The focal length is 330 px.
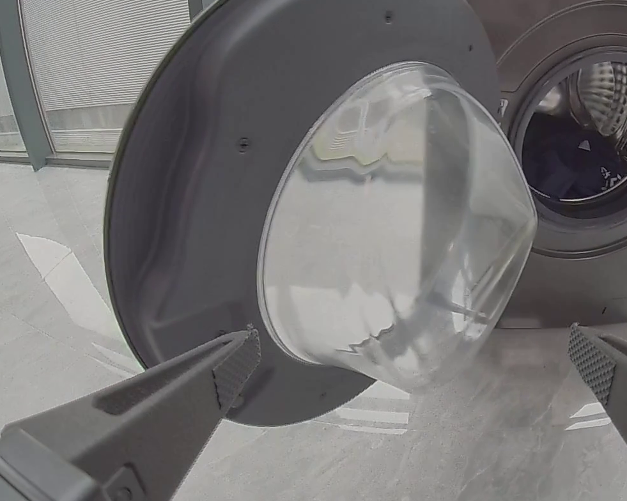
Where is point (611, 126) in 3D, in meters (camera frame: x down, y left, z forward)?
(-0.259, -0.688, 0.529)

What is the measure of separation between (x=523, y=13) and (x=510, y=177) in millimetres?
239

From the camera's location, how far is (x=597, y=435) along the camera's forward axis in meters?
0.459

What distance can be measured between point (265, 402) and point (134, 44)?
1.604 meters

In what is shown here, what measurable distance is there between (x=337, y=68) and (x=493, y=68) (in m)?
0.232

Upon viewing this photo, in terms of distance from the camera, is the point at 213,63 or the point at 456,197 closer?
the point at 213,63

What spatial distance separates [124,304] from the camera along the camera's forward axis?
18.3cm

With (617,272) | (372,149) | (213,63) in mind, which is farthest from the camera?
(617,272)

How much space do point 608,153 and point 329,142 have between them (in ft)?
2.313

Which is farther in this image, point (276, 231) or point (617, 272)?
point (617, 272)

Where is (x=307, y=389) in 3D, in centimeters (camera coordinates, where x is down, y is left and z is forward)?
(12.8, 0.9, 31.0)

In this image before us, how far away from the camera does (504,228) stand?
29.1cm

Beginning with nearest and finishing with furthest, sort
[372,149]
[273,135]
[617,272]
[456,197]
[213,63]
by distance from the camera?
[213,63], [273,135], [372,149], [456,197], [617,272]

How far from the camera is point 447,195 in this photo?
27.2 centimetres

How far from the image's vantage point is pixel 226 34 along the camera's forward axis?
5.49 inches

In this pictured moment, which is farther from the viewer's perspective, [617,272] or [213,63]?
[617,272]

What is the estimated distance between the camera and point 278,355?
0.862 feet

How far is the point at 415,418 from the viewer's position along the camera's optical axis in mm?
600

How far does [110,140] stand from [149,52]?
607 mm

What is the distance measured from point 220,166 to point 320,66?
0.255ft

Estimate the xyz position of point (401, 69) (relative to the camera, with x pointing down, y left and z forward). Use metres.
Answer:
(-0.128, -0.058, 0.205)

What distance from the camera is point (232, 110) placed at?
152 mm

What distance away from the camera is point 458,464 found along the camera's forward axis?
0.516m
